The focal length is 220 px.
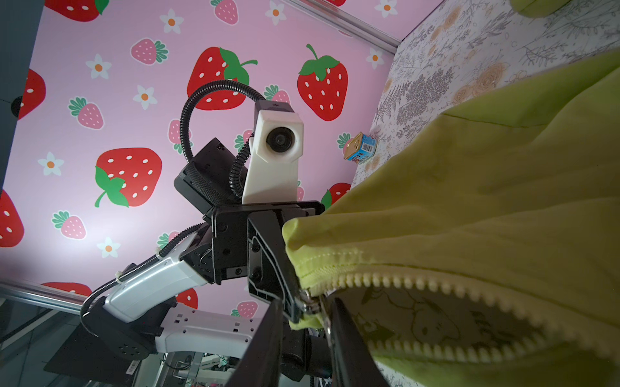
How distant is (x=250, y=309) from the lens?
29.51 inches

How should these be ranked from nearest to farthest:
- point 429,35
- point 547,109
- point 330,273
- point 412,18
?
point 330,273 < point 547,109 < point 429,35 < point 412,18

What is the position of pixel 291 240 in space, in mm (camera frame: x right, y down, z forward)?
(-8, 25, 113)

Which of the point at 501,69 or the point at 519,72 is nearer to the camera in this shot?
the point at 519,72

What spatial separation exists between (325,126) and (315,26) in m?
0.29

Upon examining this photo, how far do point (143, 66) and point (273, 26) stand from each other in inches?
15.47

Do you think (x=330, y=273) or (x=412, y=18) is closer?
(x=330, y=273)

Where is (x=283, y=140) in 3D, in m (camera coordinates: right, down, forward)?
(-0.017, -0.035, 0.168)

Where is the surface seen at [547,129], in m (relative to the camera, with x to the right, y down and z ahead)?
(0.220, -0.051, 0.198)

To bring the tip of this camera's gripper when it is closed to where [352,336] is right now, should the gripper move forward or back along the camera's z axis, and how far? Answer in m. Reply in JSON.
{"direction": "back", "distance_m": 0.024}

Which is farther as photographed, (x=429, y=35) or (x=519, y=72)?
(x=429, y=35)

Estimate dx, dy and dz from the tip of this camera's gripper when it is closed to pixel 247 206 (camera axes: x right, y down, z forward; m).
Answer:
(-0.047, -0.037, 0.084)

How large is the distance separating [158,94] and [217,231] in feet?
2.18

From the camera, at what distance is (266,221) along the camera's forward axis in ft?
0.54

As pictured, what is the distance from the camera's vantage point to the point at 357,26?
2.225 ft

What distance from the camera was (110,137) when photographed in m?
0.63

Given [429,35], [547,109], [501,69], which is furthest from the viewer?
[429,35]

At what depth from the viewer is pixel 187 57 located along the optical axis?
2.100 ft

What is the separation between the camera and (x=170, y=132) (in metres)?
0.65

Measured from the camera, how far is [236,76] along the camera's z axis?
0.66 m

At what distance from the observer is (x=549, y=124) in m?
0.20

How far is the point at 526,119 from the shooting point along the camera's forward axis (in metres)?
0.21

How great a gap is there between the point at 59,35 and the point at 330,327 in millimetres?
959

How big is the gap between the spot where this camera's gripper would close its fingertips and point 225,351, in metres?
0.38

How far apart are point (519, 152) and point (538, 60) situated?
0.417ft

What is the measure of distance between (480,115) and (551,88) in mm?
53

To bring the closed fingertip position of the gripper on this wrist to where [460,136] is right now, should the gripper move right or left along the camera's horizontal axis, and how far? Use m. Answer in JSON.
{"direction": "right", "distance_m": 0.168}
